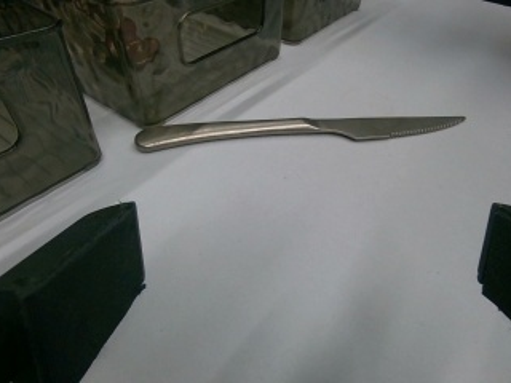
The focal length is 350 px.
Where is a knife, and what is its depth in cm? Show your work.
Pixel: (293, 131)
Edges: (134, 139), (461, 122)
Size in pixels = √((461 - 134)² + (139 - 122)²) = 327 px
Actual size ≈ 22.8 cm
Distance = focal length · actual size / size in pixels = 350 · 22.8 / 327 = 24.4 cm
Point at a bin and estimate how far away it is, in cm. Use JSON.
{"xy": [182, 55], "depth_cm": 21.0}
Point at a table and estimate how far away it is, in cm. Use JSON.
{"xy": [324, 264], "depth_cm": 16.4}
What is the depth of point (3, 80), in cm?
13.9
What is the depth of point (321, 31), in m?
0.352
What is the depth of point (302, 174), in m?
0.205
